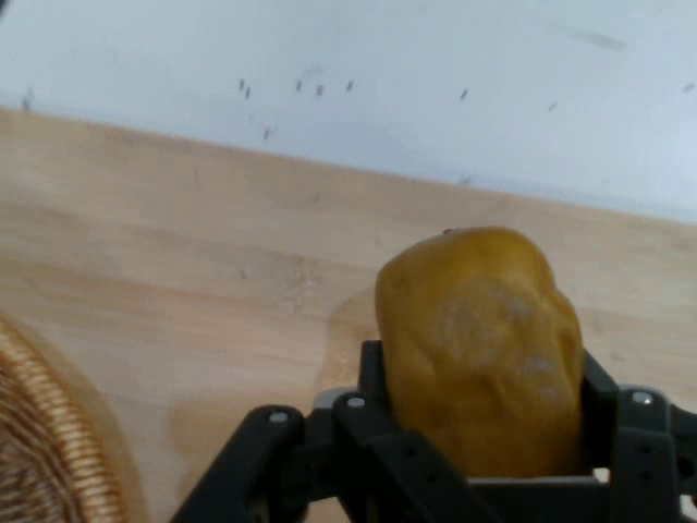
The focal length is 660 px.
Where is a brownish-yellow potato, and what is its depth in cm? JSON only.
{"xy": [480, 331], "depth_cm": 14.2}
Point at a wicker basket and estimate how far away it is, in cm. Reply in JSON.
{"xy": [54, 489], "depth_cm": 25.6}
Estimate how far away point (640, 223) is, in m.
0.28
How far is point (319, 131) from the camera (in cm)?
32.3
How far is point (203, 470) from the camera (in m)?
0.27
